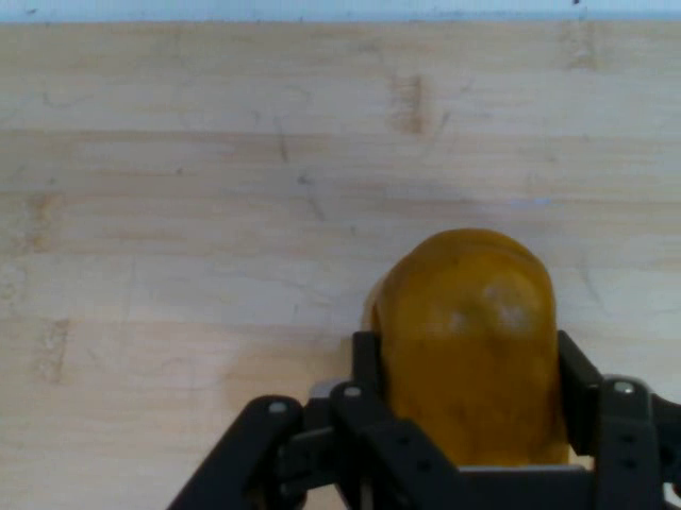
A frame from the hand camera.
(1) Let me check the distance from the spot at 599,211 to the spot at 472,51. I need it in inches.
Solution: 3.1 inches
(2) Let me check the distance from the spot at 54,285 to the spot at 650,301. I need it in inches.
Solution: 8.7 inches
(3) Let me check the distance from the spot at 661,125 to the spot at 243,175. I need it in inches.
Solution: 6.3 inches
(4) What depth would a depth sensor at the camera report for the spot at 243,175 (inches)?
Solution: 9.9 inches
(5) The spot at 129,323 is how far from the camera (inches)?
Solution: 9.6 inches
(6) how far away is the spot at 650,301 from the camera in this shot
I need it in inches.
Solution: 9.1 inches
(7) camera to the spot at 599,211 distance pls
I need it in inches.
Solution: 9.4 inches
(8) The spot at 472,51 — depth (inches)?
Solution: 10.0 inches
